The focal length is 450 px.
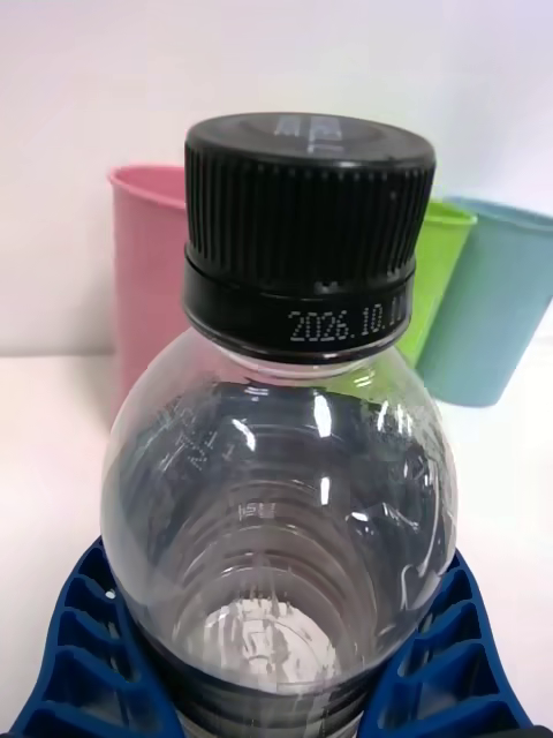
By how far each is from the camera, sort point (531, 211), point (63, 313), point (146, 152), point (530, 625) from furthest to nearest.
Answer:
1. point (531, 211)
2. point (63, 313)
3. point (146, 152)
4. point (530, 625)

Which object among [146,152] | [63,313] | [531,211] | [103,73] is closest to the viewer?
[103,73]

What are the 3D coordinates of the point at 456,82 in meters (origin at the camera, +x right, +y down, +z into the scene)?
(0.203, -0.322, 0.500)

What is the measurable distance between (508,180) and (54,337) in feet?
1.958

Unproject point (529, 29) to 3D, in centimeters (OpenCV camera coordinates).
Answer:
(28.1, -37.8, 49.7)

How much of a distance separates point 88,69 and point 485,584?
52.8cm

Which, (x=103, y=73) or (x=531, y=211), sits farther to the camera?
(x=531, y=211)

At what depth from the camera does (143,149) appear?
0.432 meters

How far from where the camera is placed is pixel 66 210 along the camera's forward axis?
0.436 m

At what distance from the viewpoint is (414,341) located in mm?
454

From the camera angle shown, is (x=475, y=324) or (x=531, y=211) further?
(x=531, y=211)

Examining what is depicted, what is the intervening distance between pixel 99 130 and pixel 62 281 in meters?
0.152

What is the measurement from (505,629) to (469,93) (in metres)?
0.538

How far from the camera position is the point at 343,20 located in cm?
43.2

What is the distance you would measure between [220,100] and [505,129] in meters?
0.357

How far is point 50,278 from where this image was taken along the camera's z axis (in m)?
0.464

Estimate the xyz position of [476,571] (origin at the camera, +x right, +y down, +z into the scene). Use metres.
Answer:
(0.153, 0.152, 0.341)

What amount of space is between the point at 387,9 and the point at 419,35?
45 millimetres

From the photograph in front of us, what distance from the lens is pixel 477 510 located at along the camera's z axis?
40.4 cm

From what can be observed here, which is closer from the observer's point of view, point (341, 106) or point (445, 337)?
point (341, 106)

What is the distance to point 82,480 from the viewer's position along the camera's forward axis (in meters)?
0.360

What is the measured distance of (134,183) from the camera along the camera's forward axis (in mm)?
333

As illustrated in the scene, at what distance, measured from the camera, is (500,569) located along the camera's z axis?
0.348m
